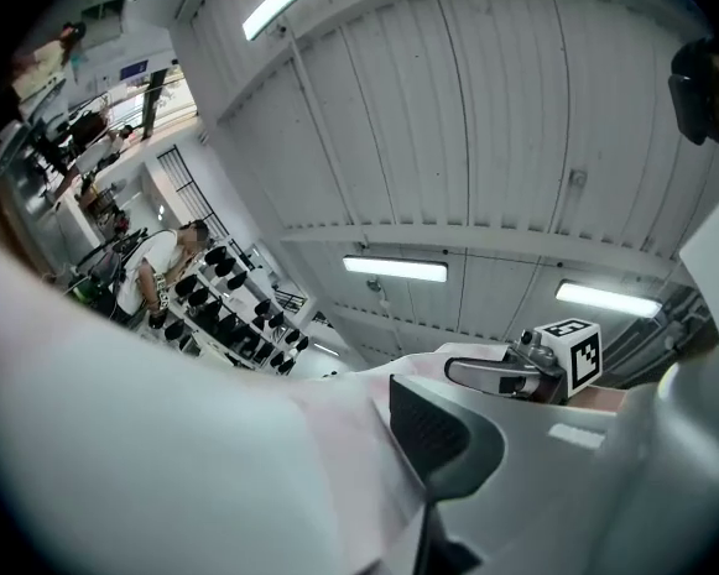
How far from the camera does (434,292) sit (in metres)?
2.34

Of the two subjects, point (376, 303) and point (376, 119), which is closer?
point (376, 119)

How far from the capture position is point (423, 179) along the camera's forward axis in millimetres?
1406

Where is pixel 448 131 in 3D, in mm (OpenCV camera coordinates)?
(628, -1142, 1034)

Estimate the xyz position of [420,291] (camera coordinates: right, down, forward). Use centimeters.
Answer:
(82.8, 5.0, 246.3)

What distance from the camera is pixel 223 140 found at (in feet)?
5.93

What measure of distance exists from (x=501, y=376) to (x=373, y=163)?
71.93 inches

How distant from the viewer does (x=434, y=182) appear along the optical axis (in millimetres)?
1375

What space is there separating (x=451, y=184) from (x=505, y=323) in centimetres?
196.7

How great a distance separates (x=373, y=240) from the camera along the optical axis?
1.92 m

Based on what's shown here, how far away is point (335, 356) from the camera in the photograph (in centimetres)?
501.9

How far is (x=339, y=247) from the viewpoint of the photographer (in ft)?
8.55

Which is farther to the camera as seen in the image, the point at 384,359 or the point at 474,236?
the point at 384,359

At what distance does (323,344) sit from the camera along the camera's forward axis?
5.11m

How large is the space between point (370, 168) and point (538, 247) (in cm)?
161.0

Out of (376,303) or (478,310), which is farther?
(376,303)

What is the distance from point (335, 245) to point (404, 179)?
137.7 cm
